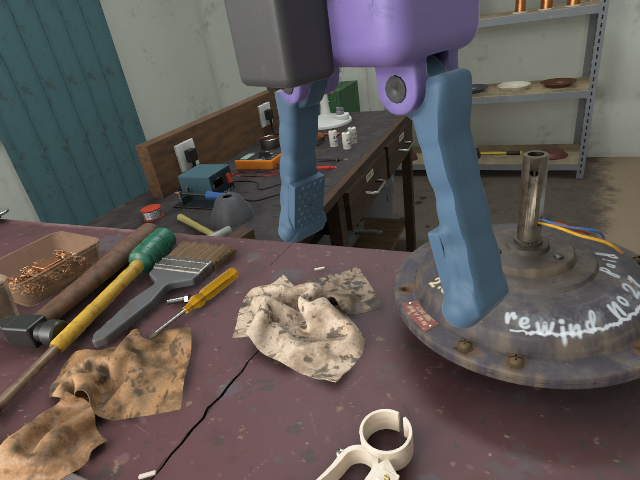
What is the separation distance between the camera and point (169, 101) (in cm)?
328.7

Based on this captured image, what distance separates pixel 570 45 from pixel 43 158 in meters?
3.166

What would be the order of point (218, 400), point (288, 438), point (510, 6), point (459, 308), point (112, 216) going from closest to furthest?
1. point (459, 308)
2. point (288, 438)
3. point (218, 400)
4. point (112, 216)
5. point (510, 6)

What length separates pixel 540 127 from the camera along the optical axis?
2949mm

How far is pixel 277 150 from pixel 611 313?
137.4 cm

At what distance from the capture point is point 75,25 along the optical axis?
2517 mm

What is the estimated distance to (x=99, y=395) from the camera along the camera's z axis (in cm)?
36.5

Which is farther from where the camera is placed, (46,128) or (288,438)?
(46,128)

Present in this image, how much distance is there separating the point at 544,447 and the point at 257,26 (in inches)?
11.44

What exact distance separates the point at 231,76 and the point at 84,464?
3.753 metres

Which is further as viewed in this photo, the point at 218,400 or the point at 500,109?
the point at 500,109

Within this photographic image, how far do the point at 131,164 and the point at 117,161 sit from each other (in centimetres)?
11.4

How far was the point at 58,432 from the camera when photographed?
0.317 m

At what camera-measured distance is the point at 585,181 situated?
2596 mm

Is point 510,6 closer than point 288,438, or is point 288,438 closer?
point 288,438

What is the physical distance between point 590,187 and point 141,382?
2784 millimetres

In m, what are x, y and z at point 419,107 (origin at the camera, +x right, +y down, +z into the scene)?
(0.034, -0.046, 0.150)

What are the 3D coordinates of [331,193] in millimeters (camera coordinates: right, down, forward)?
(30, -121, 1129)

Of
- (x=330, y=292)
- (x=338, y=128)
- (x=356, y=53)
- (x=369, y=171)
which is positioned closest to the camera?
(x=356, y=53)

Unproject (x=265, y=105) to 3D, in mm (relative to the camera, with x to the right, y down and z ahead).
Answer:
(-217, -536, 1732)

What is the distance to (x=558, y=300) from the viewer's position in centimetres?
30.2

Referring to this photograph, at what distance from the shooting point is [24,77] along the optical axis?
2.281 meters

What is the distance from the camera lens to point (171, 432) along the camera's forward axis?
32.7 centimetres
